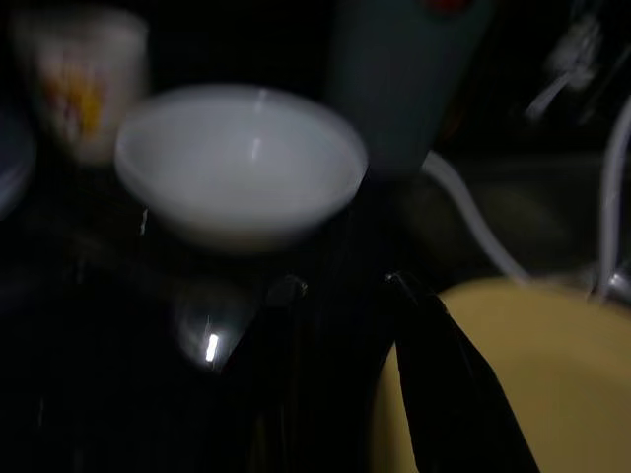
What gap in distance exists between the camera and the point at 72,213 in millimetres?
265

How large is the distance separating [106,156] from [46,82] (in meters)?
0.06

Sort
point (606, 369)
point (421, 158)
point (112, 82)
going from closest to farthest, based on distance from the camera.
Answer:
point (606, 369), point (112, 82), point (421, 158)

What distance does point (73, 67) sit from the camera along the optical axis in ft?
0.89

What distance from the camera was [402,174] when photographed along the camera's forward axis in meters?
0.39

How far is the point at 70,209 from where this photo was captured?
0.27m

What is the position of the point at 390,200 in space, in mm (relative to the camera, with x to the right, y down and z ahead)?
(64, -30, 350)

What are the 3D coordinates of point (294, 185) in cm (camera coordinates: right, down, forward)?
(-1.8, -3.7, 30.1)

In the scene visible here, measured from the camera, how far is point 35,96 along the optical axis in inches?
11.29

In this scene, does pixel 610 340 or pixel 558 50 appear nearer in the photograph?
pixel 610 340

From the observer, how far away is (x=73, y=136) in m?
0.29

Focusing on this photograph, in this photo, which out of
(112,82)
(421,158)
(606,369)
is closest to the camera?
(606,369)

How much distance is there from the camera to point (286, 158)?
31.1cm

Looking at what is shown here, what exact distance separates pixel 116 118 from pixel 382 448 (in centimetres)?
28.4

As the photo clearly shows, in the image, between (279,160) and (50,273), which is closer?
(50,273)

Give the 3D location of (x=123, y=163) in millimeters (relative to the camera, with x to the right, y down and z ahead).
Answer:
(-109, -40, 223)

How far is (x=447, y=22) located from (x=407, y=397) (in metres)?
0.29

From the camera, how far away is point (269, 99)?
1.047 feet

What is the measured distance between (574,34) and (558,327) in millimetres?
403

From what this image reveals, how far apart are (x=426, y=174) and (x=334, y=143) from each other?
14.1cm

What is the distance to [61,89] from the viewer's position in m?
0.28

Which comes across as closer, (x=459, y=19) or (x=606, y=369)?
(x=606, y=369)

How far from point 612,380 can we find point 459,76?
9.56 inches
